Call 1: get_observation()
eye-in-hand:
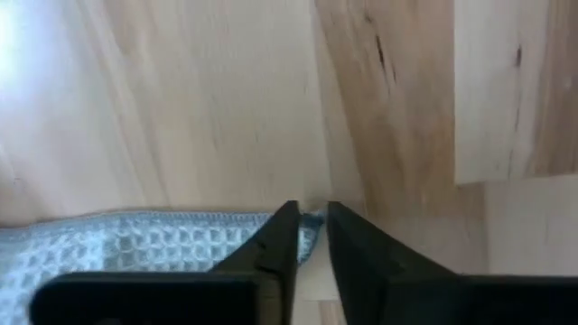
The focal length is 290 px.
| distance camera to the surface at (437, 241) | 12.3 centimeters |
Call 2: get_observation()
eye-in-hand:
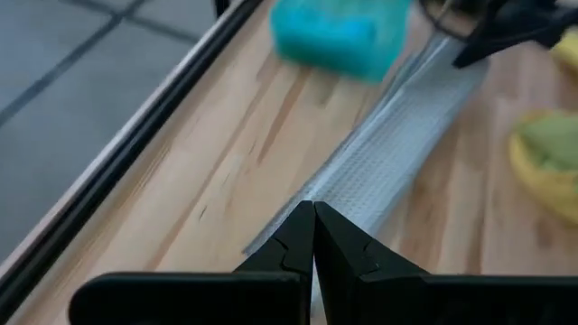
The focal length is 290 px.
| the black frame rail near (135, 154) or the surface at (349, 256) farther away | the black frame rail near (135, 154) |
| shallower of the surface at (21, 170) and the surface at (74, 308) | the surface at (74, 308) |
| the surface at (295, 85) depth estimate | 42.7 centimeters |
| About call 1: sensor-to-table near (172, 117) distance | 11.6 centimeters |
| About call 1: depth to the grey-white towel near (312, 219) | 11.5 centimeters |
